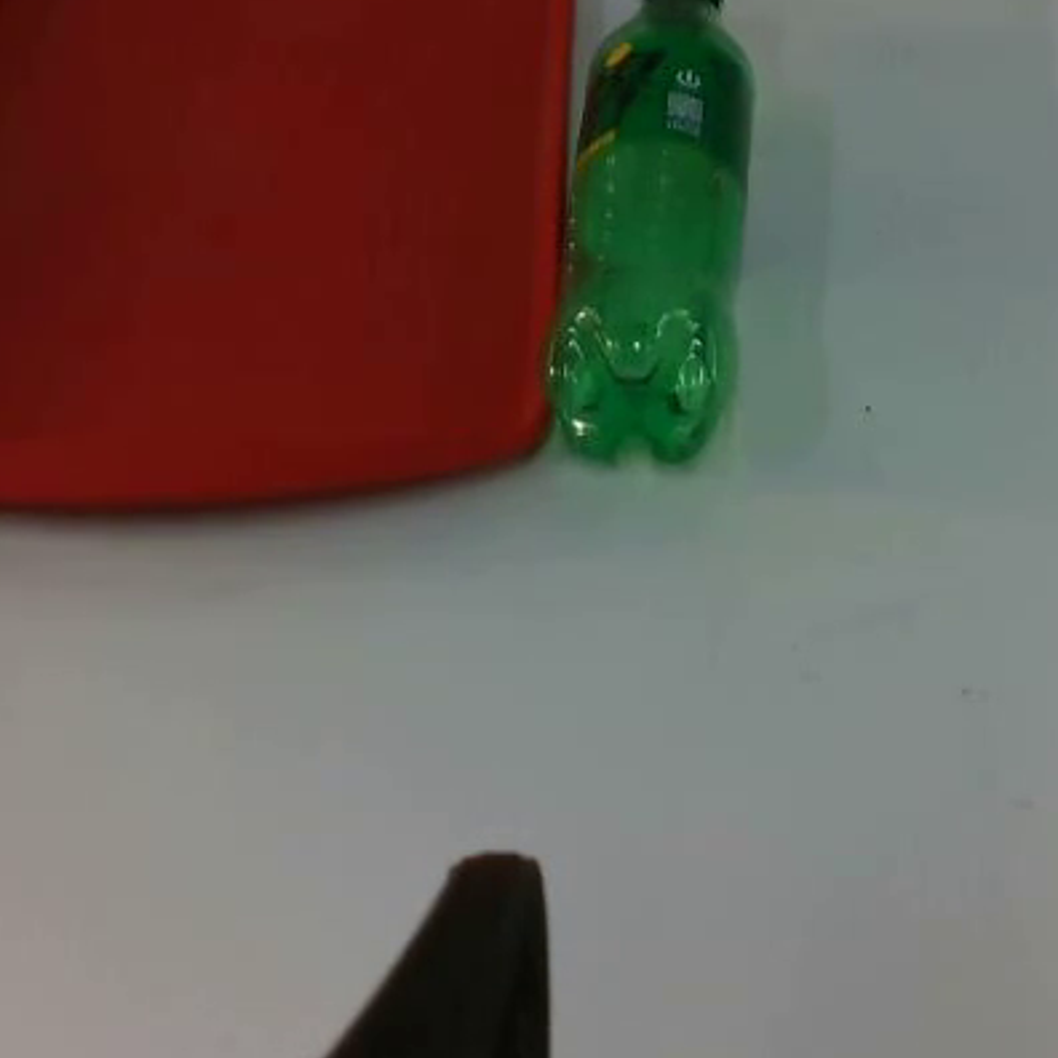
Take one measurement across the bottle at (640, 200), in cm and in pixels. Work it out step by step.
True size ~ 5.6 cm
Opposite edges: (573, 192), (740, 213)
Size in pixels = sqrt((740 - 573)**2 + (213 - 192)**2) = 168 px
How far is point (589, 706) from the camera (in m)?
0.459
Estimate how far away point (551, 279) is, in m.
0.569
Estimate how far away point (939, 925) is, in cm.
41.1
